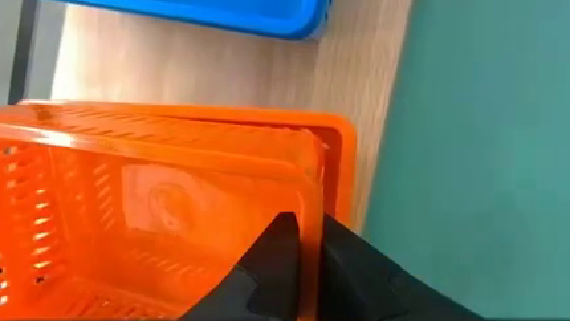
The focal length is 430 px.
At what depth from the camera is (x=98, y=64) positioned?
23.8cm

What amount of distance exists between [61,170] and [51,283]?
4.9 centimetres

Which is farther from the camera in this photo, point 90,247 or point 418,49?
point 418,49

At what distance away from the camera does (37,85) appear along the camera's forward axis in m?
1.36

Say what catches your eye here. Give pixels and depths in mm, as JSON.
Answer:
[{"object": "orange basket", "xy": [102, 212], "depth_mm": 173}]

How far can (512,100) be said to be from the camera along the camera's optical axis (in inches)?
8.23

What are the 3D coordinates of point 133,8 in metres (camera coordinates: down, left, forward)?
(-0.057, 0.057, 0.157)

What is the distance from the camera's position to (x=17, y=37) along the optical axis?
1.39 m

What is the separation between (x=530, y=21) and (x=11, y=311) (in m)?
0.26

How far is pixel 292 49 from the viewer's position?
0.20 m

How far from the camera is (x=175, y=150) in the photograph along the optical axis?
0.09m

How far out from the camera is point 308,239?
0.09 meters

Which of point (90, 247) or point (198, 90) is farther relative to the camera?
point (198, 90)

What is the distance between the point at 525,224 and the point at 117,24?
234 millimetres

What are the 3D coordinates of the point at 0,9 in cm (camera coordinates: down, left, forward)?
(-51.7, 97.8, 141.3)

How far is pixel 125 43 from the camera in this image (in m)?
0.23

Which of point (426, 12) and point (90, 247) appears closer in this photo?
point (90, 247)

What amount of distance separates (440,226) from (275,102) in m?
0.10
